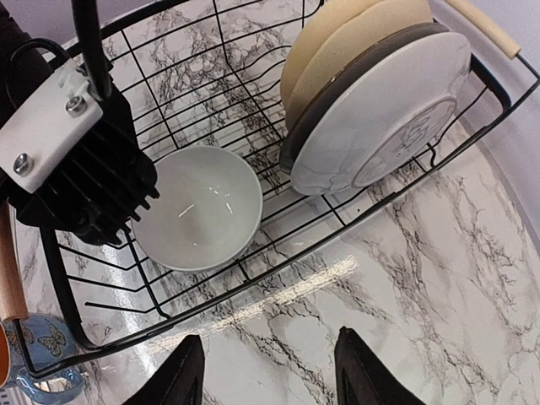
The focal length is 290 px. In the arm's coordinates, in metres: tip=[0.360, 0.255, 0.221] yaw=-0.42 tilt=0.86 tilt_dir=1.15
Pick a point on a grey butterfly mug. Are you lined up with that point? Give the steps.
Grey butterfly mug: at (49, 341)
Where the gripper would land if lowered straight down: (266, 326)
Error right in the picture ~ -0.234 m
Error up in the picture ~ -0.039 m
Picture right, in the arm's axes = (cos(yaw), sin(yaw)) = (cos(-0.42), sin(-0.42)) = (0.913, -0.408)
Picture up, in the arm's axes = (-sin(yaw), cos(yaw)) = (0.408, 0.913)
Move = error right * picture right + error up * picture up = -0.234 * (0.913, -0.408) + (-0.039) * (0.408, 0.913) = (-0.230, 0.060) m
New position = tip + move = (0.360, 0.255) + (-0.230, 0.060) = (0.130, 0.315) m
Distance to move = sqrt((-0.230)**2 + 0.060**2) = 0.238 m
Lined up (within 0.02 m)? 0.238 >= 0.02, so no
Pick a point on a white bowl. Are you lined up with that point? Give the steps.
White bowl: at (203, 221)
Where the gripper would land if lowered straight down: (266, 326)
Error right in the picture ~ -0.060 m
Error up in the picture ~ 0.101 m
Picture right, in the arm's axes = (cos(yaw), sin(yaw)) = (cos(-0.42), sin(-0.42)) = (0.913, -0.408)
Picture up, in the arm's axes = (-sin(yaw), cos(yaw)) = (0.408, 0.913)
Move = error right * picture right + error up * picture up = -0.060 * (0.913, -0.408) + 0.101 * (0.408, 0.913) = (-0.014, 0.117) m
New position = tip + move = (0.360, 0.255) + (-0.014, 0.117) = (0.346, 0.372) m
Distance to move = sqrt((-0.014)**2 + 0.117**2) = 0.118 m
Lined up (within 0.02 m)? 0.118 >= 0.02, so no
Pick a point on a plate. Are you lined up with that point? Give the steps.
Plate: at (400, 105)
Where the gripper would land if lowered straight down: (266, 326)
Error right in the picture ~ 0.089 m
Error up in the picture ~ 0.134 m
Picture right, in the arm's axes = (cos(yaw), sin(yaw)) = (cos(-0.42), sin(-0.42)) = (0.913, -0.408)
Picture up, in the arm's axes = (-sin(yaw), cos(yaw)) = (0.408, 0.913)
Move = error right * picture right + error up * picture up = 0.089 * (0.913, -0.408) + 0.134 * (0.408, 0.913) = (0.136, 0.086) m
New position = tip + move = (0.360, 0.255) + (0.136, 0.086) = (0.496, 0.341) m
Distance to move = sqrt(0.136**2 + 0.086**2) = 0.161 m
Lined up (within 0.02 m)? 0.161 >= 0.02, so no
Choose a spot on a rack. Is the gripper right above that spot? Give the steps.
Rack: at (228, 107)
Where the gripper would land if lowered straight down: (266, 326)
Error right in the picture ~ -0.050 m
Error up in the picture ~ 0.281 m
Picture right, in the arm's axes = (cos(yaw), sin(yaw)) = (cos(-0.42), sin(-0.42)) = (0.913, -0.408)
Picture up, in the arm's axes = (-sin(yaw), cos(yaw)) = (0.408, 0.913)
Move = error right * picture right + error up * picture up = -0.050 * (0.913, -0.408) + 0.281 * (0.408, 0.913) = (0.069, 0.277) m
New position = tip + move = (0.360, 0.255) + (0.069, 0.277) = (0.429, 0.532) m
Distance to move = sqrt(0.069**2 + 0.277**2) = 0.285 m
Lined up (within 0.02 m)? 0.285 >= 0.02, so no
